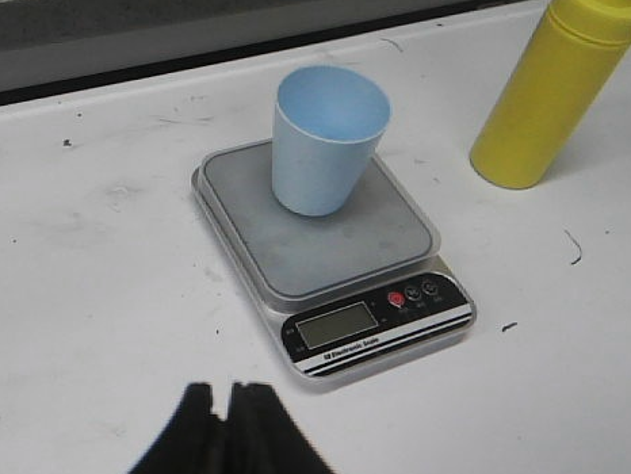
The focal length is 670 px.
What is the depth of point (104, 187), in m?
0.522
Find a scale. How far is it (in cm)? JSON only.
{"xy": [351, 286], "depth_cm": 45.4}
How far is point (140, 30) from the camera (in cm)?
56.6
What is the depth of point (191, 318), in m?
0.461
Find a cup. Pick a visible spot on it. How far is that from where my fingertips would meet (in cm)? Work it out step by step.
Where the fingertips would meet: pixel (233, 472), depth: about 11.6 cm
Cup: pixel (333, 113), depth: about 45.7 cm
Forward = object depth - fingertip depth = 45.7 - 11.6 = 34.1 cm
Right of the fingertips: about 6.7 cm
Down from the fingertips: about -14.9 cm
Distance = sqrt(forward^2 + right^2 + down^2) = sqrt(34.1^2 + 6.7^2 + (-14.9)^2) = 37.8 cm
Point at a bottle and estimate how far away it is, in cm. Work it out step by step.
Position in the image: (592, 22)
Edge pixels: (521, 58), (592, 98)
Span in the image = sqrt((592 - 521)^2 + (98 - 58)^2) = 81 px
True span: about 5.9 cm
Distance from the camera = focal length * true span / span in the image = 670 * 5.9 / 81 = 48.8 cm
